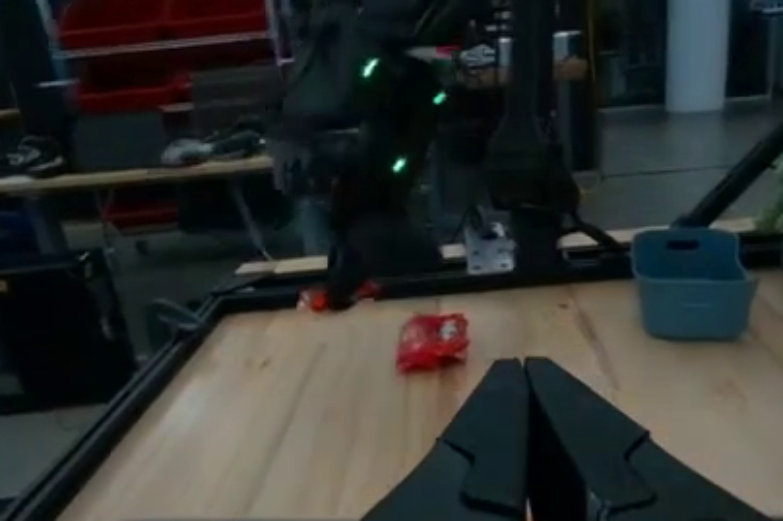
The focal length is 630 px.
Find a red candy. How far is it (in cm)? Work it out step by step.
Location: (433, 345)
Endpoints: (400, 342), (468, 342)
Apparent size = 468 - 400 = 68 px
Real size: about 6.2 cm
Depth = focal length * real size / apparent size = 630 * 6.2 / 68 = 57.4 cm
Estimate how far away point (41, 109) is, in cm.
345.8
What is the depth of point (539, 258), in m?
0.702
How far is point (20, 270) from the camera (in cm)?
214.8
